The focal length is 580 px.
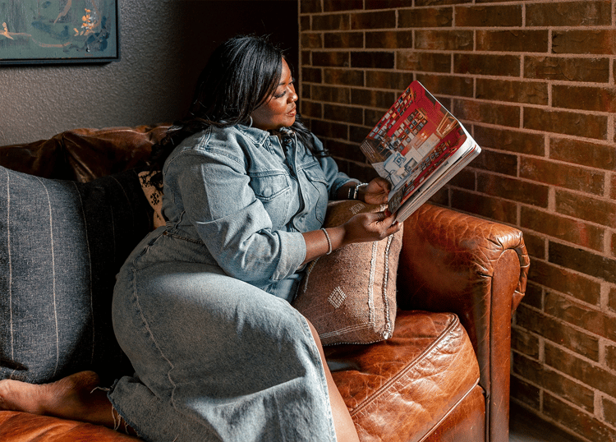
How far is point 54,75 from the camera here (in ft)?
7.09

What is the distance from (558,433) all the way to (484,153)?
96 cm

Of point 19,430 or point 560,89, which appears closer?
point 19,430

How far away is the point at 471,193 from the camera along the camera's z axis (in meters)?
2.06

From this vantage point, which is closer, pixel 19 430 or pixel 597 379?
pixel 19 430

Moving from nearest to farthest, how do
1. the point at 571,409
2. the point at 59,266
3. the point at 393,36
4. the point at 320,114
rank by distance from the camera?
the point at 59,266, the point at 571,409, the point at 393,36, the point at 320,114

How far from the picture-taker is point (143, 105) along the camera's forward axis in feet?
7.87

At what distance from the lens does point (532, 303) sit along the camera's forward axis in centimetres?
194

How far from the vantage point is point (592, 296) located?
173 centimetres

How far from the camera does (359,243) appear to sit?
1657 mm

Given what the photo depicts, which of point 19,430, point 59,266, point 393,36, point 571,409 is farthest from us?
point 393,36

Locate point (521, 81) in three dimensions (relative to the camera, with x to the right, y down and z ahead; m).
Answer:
(0.66, -0.43, 1.79)

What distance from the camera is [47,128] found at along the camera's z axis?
2193mm

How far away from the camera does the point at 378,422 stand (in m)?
1.36

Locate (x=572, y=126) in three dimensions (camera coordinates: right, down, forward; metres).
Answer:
(0.77, -0.28, 1.68)

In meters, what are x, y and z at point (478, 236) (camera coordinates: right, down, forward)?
(0.48, 0.04, 1.62)

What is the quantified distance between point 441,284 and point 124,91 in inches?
58.8

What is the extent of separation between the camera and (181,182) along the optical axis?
4.79 ft

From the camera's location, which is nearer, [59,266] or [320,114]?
[59,266]

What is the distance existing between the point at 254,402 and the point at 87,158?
108 cm

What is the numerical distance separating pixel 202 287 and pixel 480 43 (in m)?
1.22

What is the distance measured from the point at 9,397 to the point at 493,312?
1.27 m

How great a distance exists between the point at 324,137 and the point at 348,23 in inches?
21.0
